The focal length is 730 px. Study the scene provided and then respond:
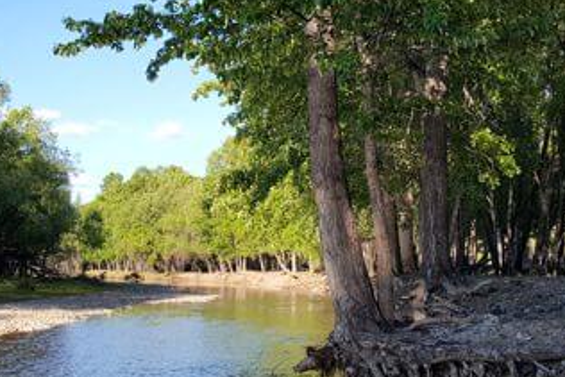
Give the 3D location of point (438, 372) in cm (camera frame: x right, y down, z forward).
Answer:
(349, 410, 1595)

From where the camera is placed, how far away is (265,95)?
1019 inches

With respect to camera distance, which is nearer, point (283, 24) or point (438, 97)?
point (283, 24)

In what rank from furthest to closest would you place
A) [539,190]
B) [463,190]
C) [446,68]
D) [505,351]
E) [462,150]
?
[539,190], [463,190], [462,150], [446,68], [505,351]

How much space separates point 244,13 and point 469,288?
15.3 m

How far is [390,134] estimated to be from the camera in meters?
28.0

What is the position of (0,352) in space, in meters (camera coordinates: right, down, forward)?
(-13.44, 7.87, 34.67)

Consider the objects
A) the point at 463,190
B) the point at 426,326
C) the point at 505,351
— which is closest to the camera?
the point at 505,351

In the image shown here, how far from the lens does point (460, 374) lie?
50.3 ft

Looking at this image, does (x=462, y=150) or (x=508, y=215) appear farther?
(x=508, y=215)

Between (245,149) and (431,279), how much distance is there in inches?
739

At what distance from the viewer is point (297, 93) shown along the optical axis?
85.1 feet

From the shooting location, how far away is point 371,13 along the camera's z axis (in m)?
17.3

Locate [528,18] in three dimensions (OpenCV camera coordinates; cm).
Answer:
(646, -444, 1930)

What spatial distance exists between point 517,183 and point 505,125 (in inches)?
218

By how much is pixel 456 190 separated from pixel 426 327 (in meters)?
23.9

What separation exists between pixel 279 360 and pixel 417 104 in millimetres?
14762

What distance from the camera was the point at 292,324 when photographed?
5054 centimetres

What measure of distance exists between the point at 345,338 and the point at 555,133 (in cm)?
3460

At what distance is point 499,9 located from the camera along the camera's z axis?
68.1 feet

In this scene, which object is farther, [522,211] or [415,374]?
[522,211]

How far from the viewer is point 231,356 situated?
33578 mm

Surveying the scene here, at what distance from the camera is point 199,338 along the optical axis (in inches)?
1638
